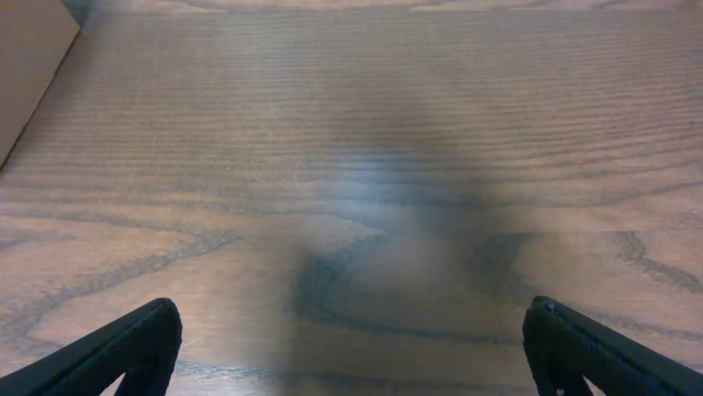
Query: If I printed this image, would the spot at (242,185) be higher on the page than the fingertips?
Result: yes
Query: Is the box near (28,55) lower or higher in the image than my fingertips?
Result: higher
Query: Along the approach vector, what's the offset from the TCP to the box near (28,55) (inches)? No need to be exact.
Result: 6
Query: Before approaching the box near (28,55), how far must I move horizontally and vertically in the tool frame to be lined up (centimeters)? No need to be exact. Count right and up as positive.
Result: (-20, 6)
